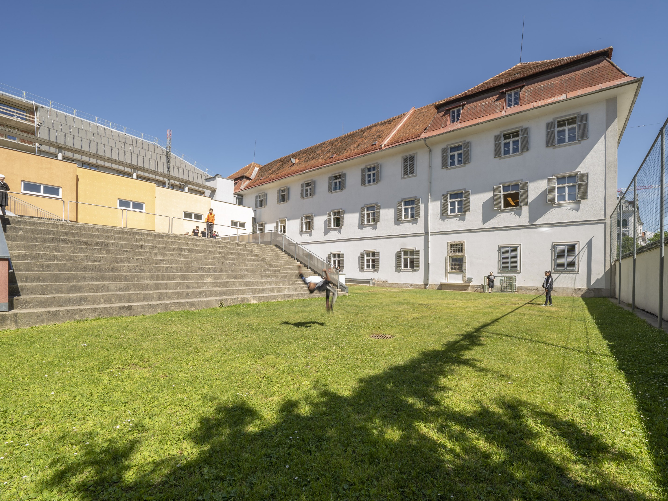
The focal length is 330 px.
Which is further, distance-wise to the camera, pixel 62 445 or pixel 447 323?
pixel 447 323

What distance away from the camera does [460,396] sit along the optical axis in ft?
12.7

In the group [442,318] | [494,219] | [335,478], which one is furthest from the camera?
[494,219]

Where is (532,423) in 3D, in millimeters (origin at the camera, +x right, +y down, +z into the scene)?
(1931, 1684, 3266)

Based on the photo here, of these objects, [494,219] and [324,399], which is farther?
[494,219]

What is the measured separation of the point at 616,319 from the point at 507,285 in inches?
425

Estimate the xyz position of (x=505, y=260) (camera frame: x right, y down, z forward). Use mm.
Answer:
(10462, 616, 20512)

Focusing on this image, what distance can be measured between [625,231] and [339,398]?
1543cm

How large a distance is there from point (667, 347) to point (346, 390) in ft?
19.3

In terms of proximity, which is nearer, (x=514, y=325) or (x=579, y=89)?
(x=514, y=325)

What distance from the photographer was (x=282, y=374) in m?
4.68

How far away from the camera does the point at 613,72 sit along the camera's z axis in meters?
17.8

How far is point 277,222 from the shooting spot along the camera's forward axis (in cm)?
3390

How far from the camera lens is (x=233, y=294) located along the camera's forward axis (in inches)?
487

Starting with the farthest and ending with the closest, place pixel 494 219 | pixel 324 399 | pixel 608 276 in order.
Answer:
pixel 494 219 > pixel 608 276 > pixel 324 399

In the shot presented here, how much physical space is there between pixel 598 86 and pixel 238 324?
21.7 m

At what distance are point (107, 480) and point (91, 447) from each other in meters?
0.56

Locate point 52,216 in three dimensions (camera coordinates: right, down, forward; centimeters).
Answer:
(-1485, -178, 1736)

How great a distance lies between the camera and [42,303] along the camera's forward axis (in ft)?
26.2

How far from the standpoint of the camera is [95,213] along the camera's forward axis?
64.6 feet

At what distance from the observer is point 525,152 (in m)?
20.1

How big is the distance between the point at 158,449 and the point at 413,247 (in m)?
22.8

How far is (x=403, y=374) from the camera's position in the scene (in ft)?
15.3
